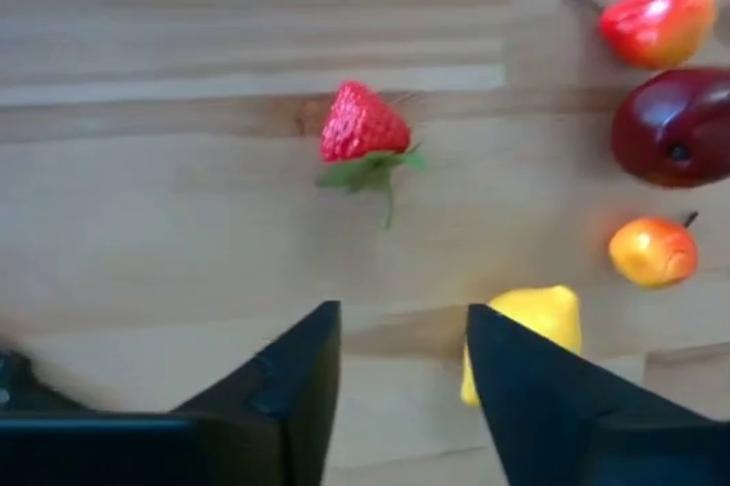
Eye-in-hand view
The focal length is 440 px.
From the fingertips, how far forward (along the gripper axis) is the strawberry at (362, 124) (inches)?
=> 2.1 inches
fingertips to the small orange fruit at (653, 253), forward component along the approach axis only (inches)?
=> 2.9 inches
lateral/vertical alignment correction for the strawberry at (362, 124)
In inches, please.
=> 0.4 inches left and 1.7 inches up
The maroon fruit at (687, 124): still ahead of the fingertips after they advance 5 inches in the direction they face? Yes or no?
=> no
